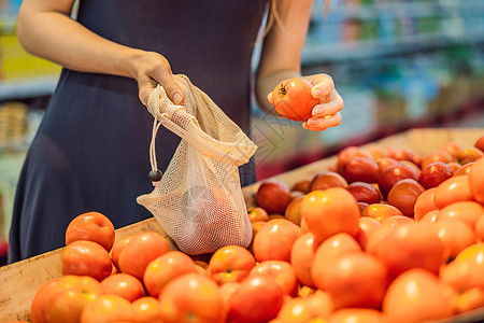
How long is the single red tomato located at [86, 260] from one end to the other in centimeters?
6.2
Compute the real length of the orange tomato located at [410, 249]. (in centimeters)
7.5
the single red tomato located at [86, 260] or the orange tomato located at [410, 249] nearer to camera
orange tomato
